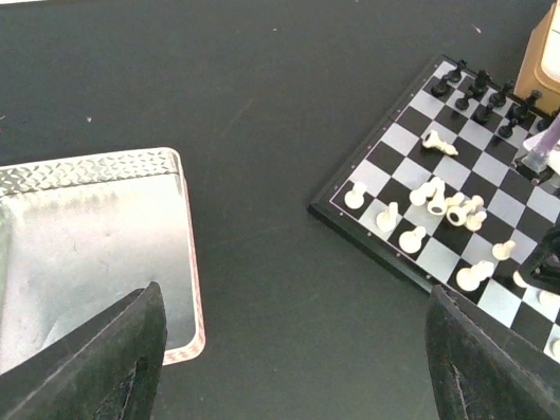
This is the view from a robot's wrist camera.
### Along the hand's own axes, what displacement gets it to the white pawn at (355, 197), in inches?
right: 2.0 inches, down: 4.8 inches, forward: 10.5 inches

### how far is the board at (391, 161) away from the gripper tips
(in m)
0.348 metres

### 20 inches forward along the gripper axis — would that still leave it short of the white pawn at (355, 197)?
no

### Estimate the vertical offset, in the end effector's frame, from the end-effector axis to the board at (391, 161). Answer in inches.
down: 4.2 inches

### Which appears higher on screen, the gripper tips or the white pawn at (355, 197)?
the white pawn at (355, 197)

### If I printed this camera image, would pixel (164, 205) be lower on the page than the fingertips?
no

